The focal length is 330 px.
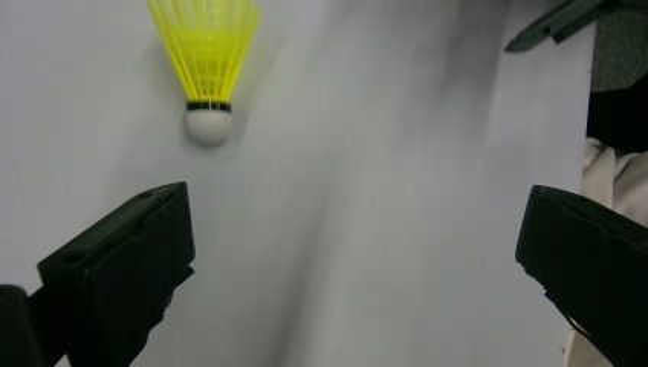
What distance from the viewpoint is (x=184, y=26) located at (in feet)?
0.583

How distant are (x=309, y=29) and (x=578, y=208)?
21.1cm

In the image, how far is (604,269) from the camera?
2.63 inches

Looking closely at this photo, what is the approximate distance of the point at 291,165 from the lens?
0.710 feet

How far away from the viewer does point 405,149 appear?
22.7 centimetres

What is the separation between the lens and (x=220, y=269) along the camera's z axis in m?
0.199

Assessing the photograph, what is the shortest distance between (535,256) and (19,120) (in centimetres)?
27.7

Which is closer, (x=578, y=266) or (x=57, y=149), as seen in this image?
(x=578, y=266)

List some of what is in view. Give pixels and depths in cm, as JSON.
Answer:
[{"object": "shuttlecock", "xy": [207, 61], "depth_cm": 18.5}]

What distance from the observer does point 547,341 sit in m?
0.211

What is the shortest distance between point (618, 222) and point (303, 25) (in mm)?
221

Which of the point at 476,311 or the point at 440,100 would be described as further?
the point at 440,100

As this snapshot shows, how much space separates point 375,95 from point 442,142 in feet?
0.188

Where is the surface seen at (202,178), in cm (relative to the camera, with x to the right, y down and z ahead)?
(-7.7, -0.4, 20.9)

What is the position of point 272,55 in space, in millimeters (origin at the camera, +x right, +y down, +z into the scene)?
(-36, -89, 230)

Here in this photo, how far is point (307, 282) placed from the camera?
8.01 inches

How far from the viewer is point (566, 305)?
0.076m

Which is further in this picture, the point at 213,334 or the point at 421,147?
the point at 421,147
